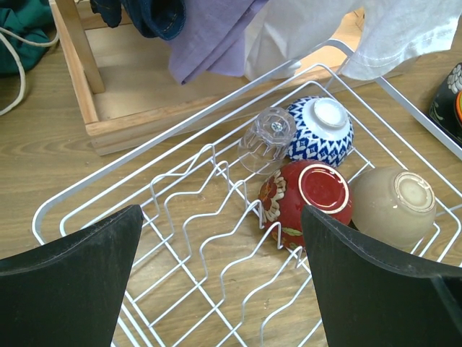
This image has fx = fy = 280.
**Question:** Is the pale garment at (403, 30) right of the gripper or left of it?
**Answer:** right

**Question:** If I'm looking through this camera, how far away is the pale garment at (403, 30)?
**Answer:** 21.5 centimeters

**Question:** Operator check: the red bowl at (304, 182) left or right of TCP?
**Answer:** right

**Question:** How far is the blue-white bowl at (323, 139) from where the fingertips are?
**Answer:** 25.7 centimeters

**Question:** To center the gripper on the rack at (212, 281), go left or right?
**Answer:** left

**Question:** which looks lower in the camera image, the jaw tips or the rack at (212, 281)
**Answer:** the rack at (212, 281)

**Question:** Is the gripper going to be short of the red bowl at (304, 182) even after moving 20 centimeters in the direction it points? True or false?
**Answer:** false

